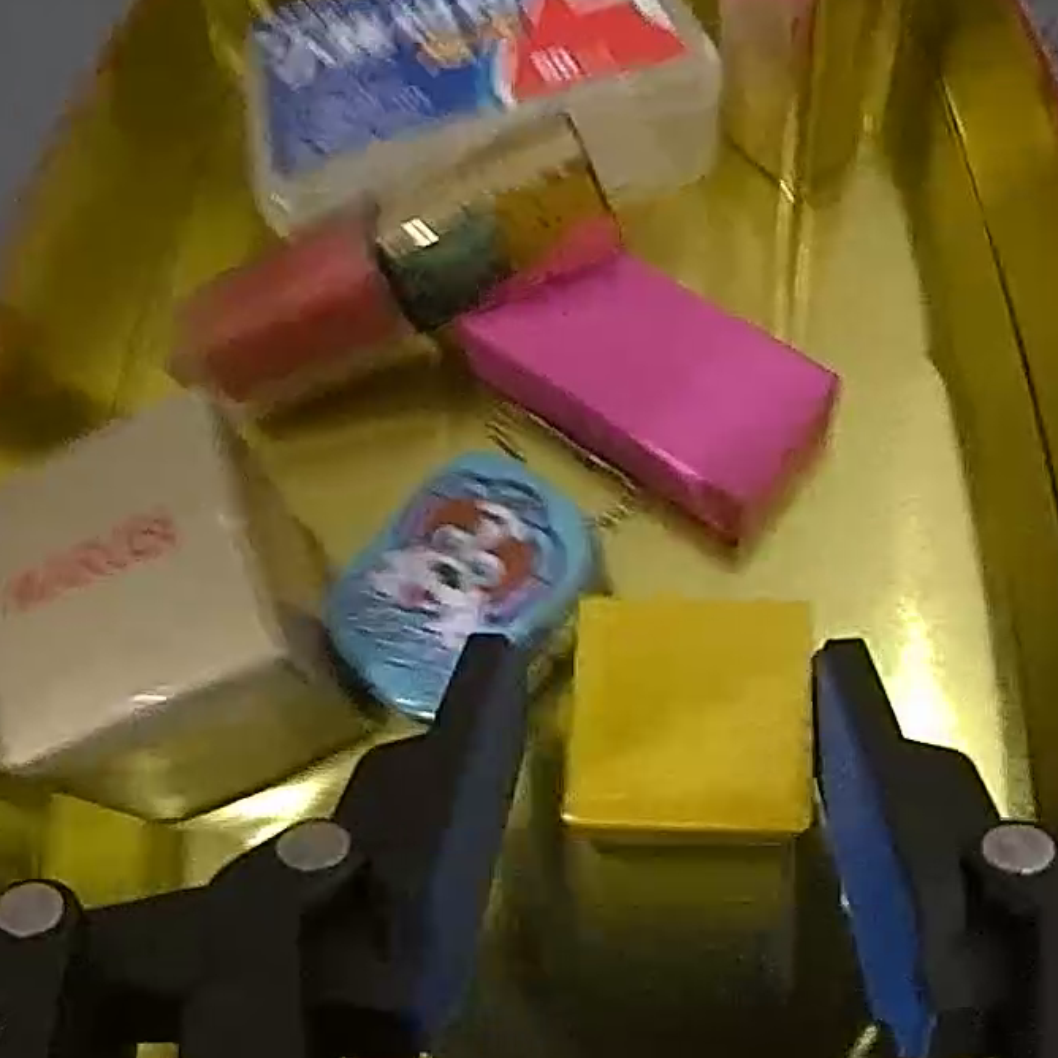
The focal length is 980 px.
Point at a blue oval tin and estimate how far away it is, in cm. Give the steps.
Position in the image: (460, 577)
Opposite edges: (366, 695), (556, 489)
Size in pixels = sqrt((556 - 366)**2 + (695 - 489)**2) = 280 px
True size ~ 4.0 cm
Distance = focal length * true size / size in pixels = 980 * 4.0 / 280 = 14.0 cm
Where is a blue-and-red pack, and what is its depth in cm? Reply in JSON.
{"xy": [475, 54], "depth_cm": 17.3}
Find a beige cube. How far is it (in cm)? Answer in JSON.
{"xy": [119, 577], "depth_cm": 10.9}
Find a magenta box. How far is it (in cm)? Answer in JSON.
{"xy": [650, 395], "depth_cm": 15.8}
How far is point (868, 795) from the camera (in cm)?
8.9
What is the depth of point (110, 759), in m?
0.10
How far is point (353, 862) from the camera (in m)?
0.07
